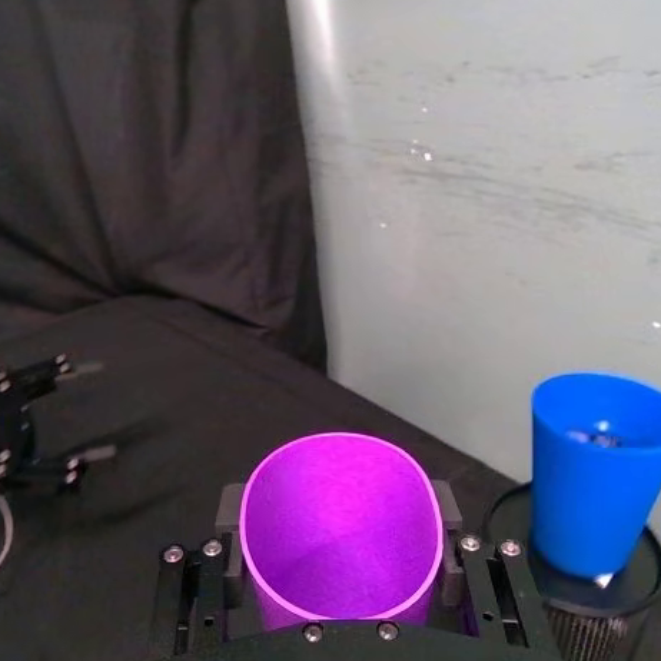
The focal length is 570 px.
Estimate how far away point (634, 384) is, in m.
0.27
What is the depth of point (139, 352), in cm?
69.6
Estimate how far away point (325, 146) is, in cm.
91.2
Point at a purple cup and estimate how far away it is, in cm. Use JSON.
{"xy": [339, 515], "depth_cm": 17.1}
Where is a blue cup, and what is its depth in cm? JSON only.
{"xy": [621, 472], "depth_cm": 22.6}
